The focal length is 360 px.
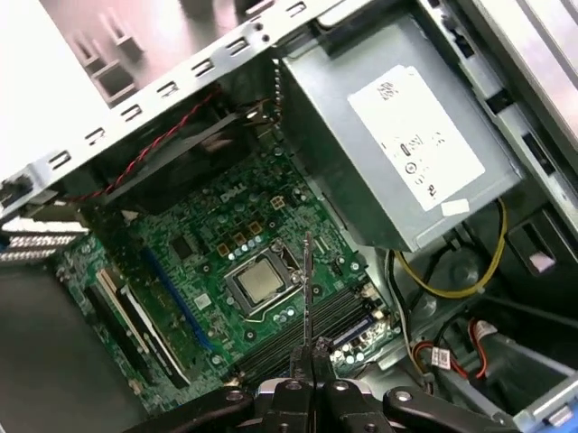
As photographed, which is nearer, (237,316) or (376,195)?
(376,195)

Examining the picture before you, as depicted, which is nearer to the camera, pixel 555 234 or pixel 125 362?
pixel 555 234

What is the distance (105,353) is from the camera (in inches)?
13.01

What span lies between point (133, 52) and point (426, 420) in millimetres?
385

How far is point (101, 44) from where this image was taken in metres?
0.352

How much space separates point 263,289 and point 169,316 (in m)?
0.086

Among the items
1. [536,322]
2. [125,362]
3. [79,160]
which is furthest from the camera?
[125,362]

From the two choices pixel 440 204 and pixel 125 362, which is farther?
pixel 125 362

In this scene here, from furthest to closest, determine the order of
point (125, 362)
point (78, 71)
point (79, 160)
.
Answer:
point (78, 71), point (125, 362), point (79, 160)

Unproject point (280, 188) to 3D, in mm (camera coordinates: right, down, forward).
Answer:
(-7, -32, 343)

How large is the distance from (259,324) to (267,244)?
7.6cm

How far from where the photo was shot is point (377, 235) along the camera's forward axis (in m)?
0.253

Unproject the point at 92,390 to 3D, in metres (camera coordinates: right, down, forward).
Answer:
(-0.159, 0.138, 0.288)

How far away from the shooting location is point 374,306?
327 millimetres

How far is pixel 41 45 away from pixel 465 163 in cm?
40.7

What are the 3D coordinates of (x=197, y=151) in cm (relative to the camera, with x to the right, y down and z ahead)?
(-5.7, -4.4, 22.4)

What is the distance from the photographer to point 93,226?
0.895 ft

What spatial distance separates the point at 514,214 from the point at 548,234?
0.167ft

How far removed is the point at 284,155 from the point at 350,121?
14.7 centimetres

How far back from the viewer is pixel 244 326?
0.337 meters

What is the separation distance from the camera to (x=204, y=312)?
33.7 cm

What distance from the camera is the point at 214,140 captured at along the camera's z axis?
0.229m

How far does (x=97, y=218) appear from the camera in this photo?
0.934ft
